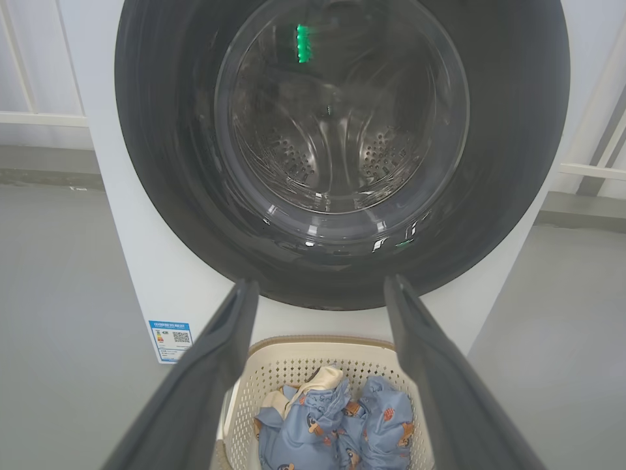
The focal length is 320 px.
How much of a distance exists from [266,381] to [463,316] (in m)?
0.34

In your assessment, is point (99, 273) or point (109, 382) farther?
point (99, 273)

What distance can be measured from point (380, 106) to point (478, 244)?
21.1cm

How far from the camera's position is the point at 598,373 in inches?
24.69

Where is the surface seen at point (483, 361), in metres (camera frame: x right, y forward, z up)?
(0.353, 0.643, -0.263)

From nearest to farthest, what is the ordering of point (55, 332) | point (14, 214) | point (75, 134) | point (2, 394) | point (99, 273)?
1. point (2, 394)
2. point (55, 332)
3. point (99, 273)
4. point (14, 214)
5. point (75, 134)

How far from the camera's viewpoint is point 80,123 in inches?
43.59

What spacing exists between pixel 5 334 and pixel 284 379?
568mm

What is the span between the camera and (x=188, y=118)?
0.35 meters

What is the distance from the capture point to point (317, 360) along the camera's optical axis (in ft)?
1.74

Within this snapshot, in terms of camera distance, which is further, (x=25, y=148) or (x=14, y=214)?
(x=25, y=148)

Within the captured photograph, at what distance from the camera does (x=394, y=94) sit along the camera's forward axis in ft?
1.23

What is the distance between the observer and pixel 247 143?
40.0cm

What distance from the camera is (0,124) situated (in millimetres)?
1186

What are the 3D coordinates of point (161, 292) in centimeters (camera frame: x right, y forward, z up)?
(-22.5, 48.8, -8.5)

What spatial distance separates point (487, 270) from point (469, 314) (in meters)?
0.09

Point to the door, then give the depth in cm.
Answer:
[174,150], 36.2 cm

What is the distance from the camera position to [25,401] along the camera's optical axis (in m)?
0.53
